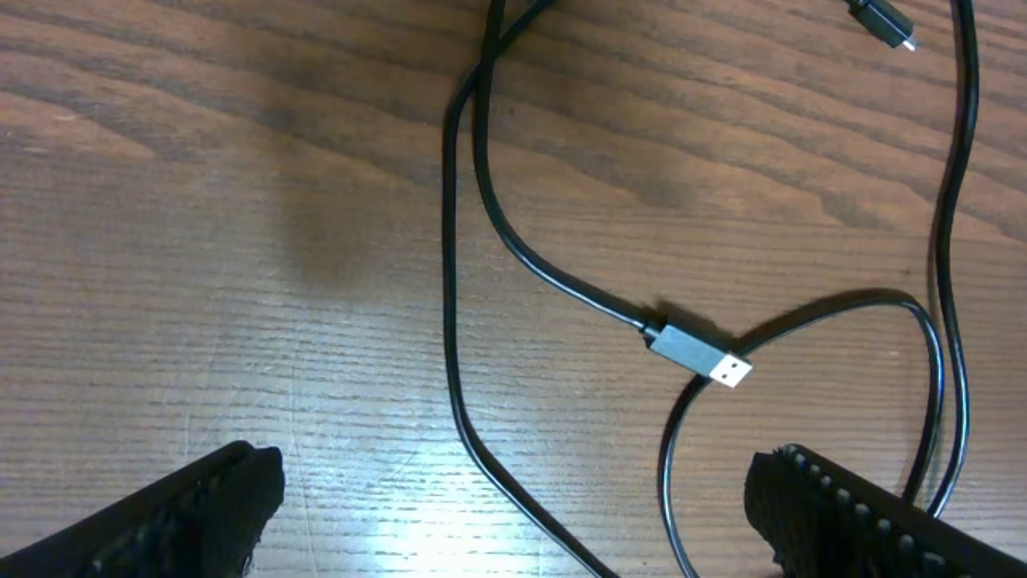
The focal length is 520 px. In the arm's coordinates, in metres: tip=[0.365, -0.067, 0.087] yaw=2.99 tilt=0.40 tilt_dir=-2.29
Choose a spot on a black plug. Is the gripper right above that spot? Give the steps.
Black plug: at (886, 29)
Spot straight below the gripper: (455, 353)
Error right in the image ≈ 0.163 m
Error up in the image ≈ 0.122 m
Image right, in the arm's axes = (cos(yaw), sin(yaw)) = (cos(2.99), sin(2.99)) = (-0.989, 0.151)
Image up, in the arm's axes = (-sin(yaw), cos(yaw)) = (-0.151, -0.989)
Move = error right × image right + error up × image up = 0.163 × (-0.989, 0.151) + 0.122 × (-0.151, -0.989) = (-0.180, -0.096) m
Goal = tip + move = (0.365, -0.067) + (-0.180, -0.096) = (0.185, -0.163) m
Length of the move = √((-0.180)² + (-0.096)²) = 0.204 m
Lined up (within 0.02 m)? 0.204 ≥ 0.02, so no
